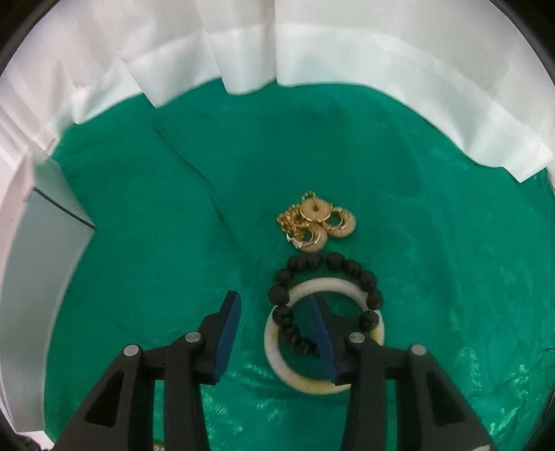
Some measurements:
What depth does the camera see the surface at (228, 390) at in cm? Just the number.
11.7
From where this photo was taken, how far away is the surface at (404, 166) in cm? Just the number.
15.3
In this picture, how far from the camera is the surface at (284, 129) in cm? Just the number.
18.6
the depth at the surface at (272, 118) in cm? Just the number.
19.4
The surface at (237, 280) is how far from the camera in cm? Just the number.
14.4
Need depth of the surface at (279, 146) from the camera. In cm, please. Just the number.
18.0
